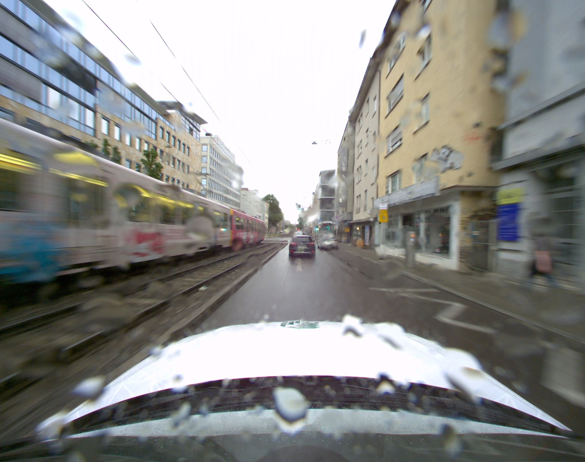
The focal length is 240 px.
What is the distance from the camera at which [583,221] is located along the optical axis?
5034mm

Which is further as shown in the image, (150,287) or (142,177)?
(142,177)

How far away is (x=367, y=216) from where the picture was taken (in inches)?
870

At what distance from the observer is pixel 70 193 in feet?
18.3

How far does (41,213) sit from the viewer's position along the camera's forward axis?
4.86 m

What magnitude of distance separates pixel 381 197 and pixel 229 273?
13.4 metres

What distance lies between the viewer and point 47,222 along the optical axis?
502cm

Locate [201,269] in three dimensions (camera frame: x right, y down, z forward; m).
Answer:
(-3.83, 1.63, 10.03)

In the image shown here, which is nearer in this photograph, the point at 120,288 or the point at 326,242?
the point at 120,288

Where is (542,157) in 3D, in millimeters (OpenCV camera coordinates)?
(6283, -1835, 5818)

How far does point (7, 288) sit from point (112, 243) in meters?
2.41

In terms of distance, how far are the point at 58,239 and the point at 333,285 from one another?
6741mm

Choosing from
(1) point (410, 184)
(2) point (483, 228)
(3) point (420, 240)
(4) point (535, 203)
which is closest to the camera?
(4) point (535, 203)

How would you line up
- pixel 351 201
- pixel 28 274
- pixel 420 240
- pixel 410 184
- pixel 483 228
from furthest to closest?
pixel 351 201 > pixel 410 184 > pixel 420 240 > pixel 483 228 > pixel 28 274

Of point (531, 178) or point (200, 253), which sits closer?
point (531, 178)

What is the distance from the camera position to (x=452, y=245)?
31.0 feet

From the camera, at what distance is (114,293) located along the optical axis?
18.8ft

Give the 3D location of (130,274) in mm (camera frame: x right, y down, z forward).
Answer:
(-5537, 1472, 8186)

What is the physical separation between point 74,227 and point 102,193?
119 cm

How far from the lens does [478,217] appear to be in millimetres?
8995

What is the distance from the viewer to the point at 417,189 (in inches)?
434

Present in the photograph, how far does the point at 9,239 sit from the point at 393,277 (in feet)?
31.8

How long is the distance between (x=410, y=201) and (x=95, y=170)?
12332 millimetres
